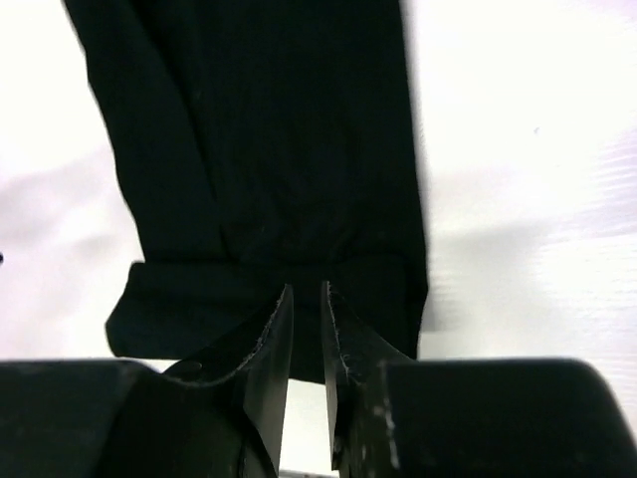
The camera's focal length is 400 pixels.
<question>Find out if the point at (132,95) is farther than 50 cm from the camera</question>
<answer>No.</answer>
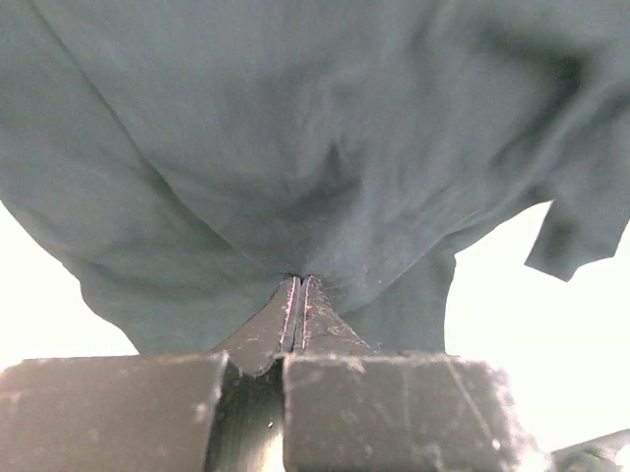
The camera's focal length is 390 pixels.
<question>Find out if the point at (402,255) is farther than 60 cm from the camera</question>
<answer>No.</answer>
